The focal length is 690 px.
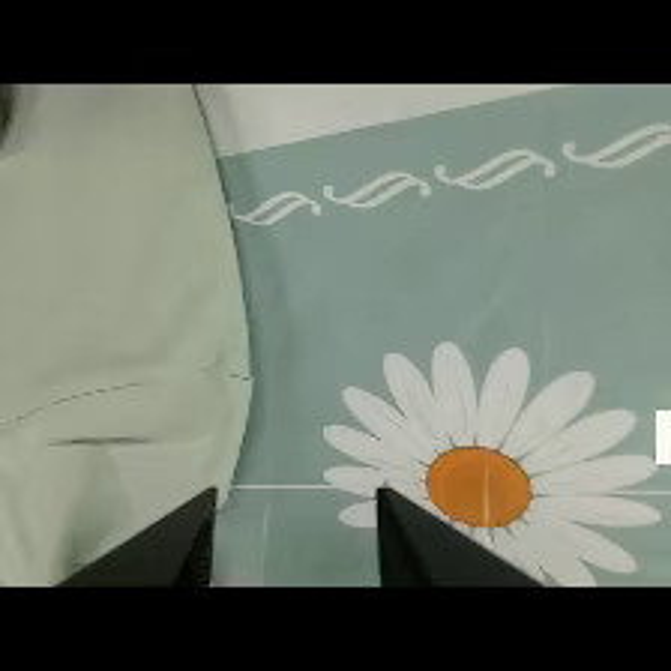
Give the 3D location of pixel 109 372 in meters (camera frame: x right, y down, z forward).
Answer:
(-0.079, 0.000, 0.298)

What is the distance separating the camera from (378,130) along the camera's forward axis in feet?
0.69

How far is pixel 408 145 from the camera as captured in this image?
0.685 feet

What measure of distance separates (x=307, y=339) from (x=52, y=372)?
12.6 centimetres

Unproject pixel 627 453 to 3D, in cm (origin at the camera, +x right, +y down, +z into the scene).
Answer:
(11.3, 2.7, 23.2)

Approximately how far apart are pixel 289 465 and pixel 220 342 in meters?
0.06

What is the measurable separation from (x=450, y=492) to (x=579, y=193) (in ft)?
0.40

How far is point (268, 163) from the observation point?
0.23 m

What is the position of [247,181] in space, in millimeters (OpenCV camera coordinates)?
(-15, -65, 232)

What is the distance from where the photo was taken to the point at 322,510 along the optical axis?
0.29 meters

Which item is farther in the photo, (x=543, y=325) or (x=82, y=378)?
(x=82, y=378)

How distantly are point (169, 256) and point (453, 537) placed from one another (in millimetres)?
154

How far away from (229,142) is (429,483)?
0.481ft

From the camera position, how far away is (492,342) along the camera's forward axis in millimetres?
231

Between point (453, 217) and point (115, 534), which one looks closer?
point (453, 217)

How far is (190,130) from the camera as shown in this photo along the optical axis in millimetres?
229

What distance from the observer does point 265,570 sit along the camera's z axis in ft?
1.08

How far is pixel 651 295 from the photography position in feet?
0.68

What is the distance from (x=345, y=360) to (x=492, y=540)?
3.67 inches

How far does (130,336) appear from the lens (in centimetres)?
28.4
